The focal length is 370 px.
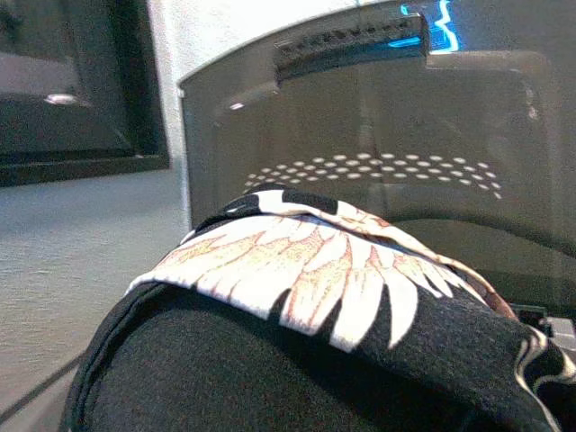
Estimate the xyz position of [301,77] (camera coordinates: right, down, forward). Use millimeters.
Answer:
(14, -136, 370)

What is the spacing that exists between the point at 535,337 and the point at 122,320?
0.283ft

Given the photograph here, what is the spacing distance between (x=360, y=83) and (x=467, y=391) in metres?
0.324

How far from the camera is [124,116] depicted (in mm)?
571

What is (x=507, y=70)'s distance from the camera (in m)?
0.295

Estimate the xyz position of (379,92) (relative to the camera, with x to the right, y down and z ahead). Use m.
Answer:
(0.086, -0.112, 0.341)

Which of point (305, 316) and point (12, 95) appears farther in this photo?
point (12, 95)

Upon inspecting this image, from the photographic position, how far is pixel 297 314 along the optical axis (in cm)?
6.9

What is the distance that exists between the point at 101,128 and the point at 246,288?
1.820 feet

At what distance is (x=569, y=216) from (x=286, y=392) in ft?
1.076

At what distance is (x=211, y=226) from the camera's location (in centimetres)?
9.8

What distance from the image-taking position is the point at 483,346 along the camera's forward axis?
0.066 metres

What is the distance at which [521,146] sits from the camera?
0.999ft

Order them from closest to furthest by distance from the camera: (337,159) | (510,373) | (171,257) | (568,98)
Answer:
(510,373), (171,257), (568,98), (337,159)

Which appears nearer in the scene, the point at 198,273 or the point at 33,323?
the point at 198,273

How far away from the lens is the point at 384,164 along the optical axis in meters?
0.358

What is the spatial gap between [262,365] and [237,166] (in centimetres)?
36.4

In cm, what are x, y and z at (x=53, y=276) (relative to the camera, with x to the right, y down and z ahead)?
(-29.1, 8.1, 44.9)

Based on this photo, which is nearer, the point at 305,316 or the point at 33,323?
the point at 305,316

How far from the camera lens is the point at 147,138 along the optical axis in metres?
0.585

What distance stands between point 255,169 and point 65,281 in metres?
0.284

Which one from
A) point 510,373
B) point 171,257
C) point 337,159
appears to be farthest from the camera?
point 337,159

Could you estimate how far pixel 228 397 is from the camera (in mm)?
70
